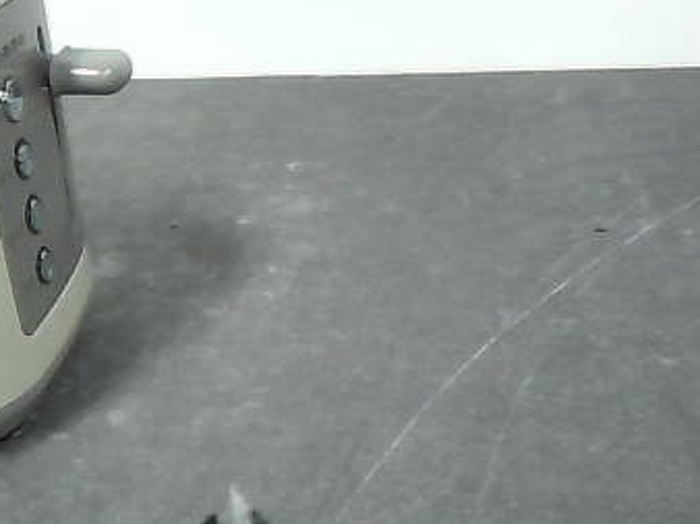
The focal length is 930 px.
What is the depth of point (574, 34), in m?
0.70
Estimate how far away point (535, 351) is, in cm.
39.2
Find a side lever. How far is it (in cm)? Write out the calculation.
Pixel: (85, 67)
Edges: (48, 72), (133, 72)
Apparent size = 133 - 48 = 85 px
Physical size ≈ 3.1 cm
Distance from the camera = focal length · physical size / apparent size = 930 · 3.1 / 85 = 33.9 cm
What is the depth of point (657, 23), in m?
0.69
